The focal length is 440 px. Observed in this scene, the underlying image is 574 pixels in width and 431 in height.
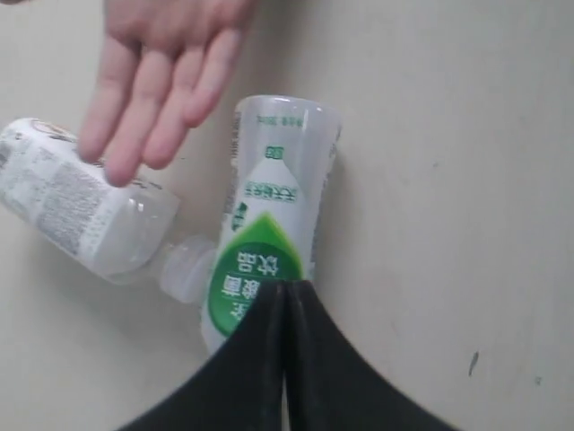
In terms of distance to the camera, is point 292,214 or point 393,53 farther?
point 393,53

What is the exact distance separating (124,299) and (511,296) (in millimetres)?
251

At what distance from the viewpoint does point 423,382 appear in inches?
9.99

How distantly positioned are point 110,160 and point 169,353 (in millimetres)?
150

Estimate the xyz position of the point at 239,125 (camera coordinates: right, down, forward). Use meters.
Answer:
(-0.026, -0.039, 0.247)

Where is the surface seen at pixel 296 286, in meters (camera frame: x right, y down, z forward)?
(0.003, 0.023, 0.111)

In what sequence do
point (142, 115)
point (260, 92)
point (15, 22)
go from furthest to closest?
point (15, 22) → point (260, 92) → point (142, 115)

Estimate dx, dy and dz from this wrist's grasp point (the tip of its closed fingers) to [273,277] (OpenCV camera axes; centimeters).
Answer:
(-0.8, 1.0, 10.5)

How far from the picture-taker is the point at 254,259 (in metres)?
0.227

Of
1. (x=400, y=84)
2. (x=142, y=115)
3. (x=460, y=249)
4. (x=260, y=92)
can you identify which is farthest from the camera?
(x=260, y=92)

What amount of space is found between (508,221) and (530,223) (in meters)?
0.011

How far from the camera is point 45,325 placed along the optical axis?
33.5 cm

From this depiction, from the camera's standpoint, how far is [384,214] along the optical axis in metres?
0.273

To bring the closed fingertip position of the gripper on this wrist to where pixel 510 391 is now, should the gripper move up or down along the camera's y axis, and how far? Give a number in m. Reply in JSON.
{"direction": "down", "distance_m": 0.074}

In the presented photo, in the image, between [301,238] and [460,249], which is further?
[460,249]

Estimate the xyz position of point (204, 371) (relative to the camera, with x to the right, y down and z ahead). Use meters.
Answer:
(-0.014, 0.029, 0.074)

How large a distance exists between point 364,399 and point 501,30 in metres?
0.267

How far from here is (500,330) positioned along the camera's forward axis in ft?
0.806

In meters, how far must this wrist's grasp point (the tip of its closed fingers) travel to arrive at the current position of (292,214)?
0.113

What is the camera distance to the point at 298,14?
1.017 ft

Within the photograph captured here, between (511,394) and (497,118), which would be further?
(497,118)

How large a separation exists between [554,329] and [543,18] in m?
0.177

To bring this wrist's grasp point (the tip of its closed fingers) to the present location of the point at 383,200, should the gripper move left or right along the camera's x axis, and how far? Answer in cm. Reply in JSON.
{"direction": "right", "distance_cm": 5.9}

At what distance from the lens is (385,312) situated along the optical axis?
0.869 ft

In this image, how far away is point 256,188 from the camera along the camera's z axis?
0.232 metres

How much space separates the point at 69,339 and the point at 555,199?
334 mm

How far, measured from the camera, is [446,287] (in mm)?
257
